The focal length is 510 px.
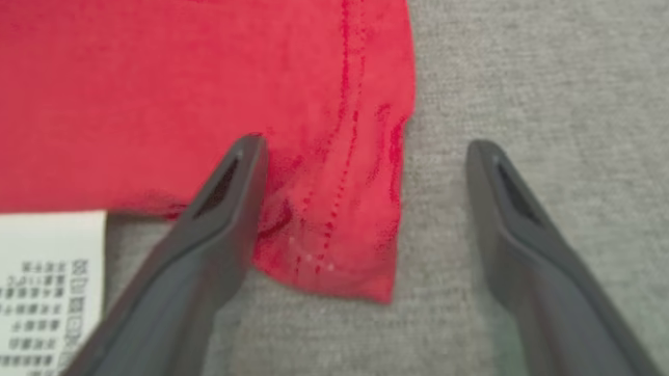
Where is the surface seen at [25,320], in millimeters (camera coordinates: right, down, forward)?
(-56, 24, 99)

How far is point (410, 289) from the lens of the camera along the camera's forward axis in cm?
9.6

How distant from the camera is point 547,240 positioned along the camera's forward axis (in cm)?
7.9

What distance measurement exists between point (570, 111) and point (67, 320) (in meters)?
0.11

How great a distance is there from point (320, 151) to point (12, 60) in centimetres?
8.2

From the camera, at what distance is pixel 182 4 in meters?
0.13

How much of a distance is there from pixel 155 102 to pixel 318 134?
40 mm

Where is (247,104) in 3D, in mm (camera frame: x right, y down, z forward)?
(-20, -19, 116)

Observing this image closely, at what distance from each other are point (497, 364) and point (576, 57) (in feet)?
0.24

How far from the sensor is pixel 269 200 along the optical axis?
10.6 centimetres

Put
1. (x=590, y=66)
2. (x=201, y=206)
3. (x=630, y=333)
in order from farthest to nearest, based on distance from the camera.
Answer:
1. (x=590, y=66)
2. (x=201, y=206)
3. (x=630, y=333)

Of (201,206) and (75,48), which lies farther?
(75,48)

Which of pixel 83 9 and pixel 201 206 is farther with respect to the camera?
pixel 83 9

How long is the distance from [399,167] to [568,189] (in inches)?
1.37

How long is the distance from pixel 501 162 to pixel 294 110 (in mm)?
47

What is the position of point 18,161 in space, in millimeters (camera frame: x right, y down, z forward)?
(-69, -6, 115)

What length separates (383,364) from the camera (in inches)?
3.58

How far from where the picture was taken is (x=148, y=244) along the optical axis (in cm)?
10.6

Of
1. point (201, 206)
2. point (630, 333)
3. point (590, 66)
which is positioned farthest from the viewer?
point (590, 66)

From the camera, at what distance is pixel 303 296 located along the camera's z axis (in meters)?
0.10

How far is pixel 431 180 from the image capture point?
0.10 meters

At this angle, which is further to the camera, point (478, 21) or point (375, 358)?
point (478, 21)

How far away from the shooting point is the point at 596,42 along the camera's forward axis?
11.7 cm
